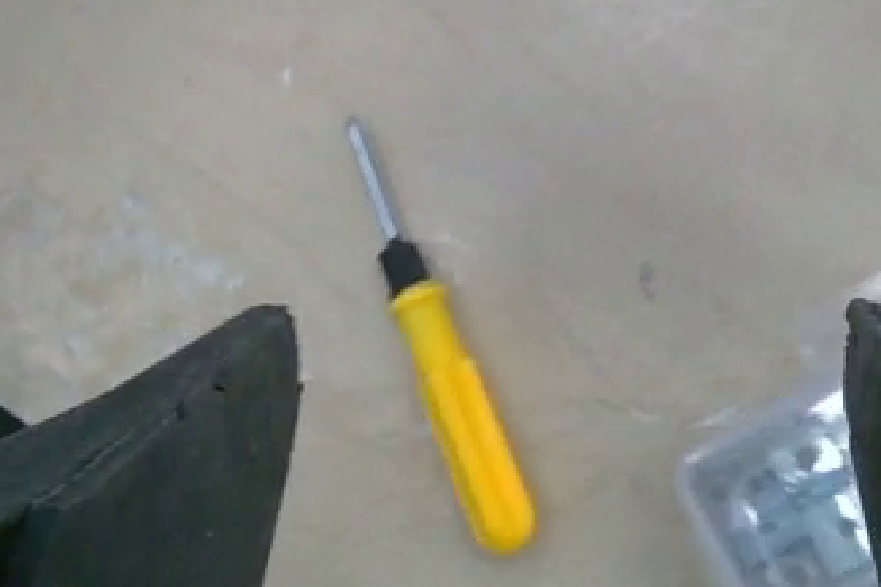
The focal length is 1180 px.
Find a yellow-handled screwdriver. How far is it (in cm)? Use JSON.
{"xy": [479, 455], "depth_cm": 34.3}
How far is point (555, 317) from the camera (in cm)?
36.5
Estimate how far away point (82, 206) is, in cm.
40.9
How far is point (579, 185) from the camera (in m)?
0.38
